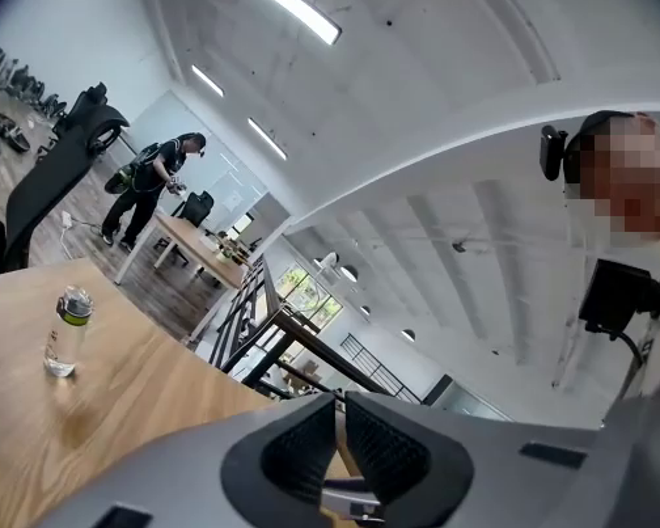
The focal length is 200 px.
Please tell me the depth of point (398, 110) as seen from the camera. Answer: The depth of point (398, 110) is 2.323 m.
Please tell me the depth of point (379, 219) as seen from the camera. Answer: The depth of point (379, 219) is 4.673 m.
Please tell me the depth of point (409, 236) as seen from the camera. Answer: The depth of point (409, 236) is 4.235 m.
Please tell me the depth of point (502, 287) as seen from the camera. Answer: The depth of point (502, 287) is 2.825 m.
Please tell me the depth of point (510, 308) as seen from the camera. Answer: The depth of point (510, 308) is 2.891 m.
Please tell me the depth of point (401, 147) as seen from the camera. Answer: The depth of point (401, 147) is 2.777 m.
